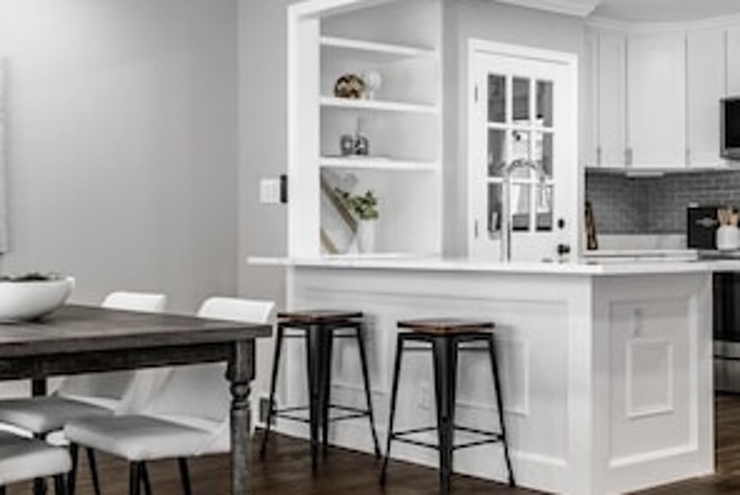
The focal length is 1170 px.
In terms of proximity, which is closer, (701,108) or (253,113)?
(253,113)

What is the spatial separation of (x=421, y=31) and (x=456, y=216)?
3.53 feet

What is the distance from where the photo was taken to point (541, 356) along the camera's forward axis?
15.8 feet

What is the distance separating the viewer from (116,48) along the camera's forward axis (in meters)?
6.07

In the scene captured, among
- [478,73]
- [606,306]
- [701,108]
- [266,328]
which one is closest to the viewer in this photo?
[266,328]

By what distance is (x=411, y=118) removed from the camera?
6782 mm

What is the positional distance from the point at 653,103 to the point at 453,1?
2.26 meters

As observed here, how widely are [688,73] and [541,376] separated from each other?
4102 millimetres

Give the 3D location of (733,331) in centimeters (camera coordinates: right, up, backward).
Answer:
(235, -54, -757)

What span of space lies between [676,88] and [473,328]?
13.5 ft

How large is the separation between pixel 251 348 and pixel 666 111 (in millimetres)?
5517

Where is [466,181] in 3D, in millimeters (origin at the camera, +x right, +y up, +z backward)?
(554, 382, -6737)

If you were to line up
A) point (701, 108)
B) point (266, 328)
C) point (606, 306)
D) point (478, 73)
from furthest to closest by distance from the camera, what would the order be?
1. point (701, 108)
2. point (478, 73)
3. point (606, 306)
4. point (266, 328)

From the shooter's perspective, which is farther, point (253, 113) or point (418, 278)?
point (253, 113)

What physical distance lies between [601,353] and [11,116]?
10.0ft

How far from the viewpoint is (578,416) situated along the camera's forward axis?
464 cm

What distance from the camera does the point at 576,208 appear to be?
740 centimetres

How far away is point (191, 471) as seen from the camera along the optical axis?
5228mm

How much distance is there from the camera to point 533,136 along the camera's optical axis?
7.13m

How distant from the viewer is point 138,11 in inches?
243

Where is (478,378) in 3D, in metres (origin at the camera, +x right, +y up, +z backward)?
(0.47, -0.57, -5.08)

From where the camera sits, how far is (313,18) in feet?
20.1
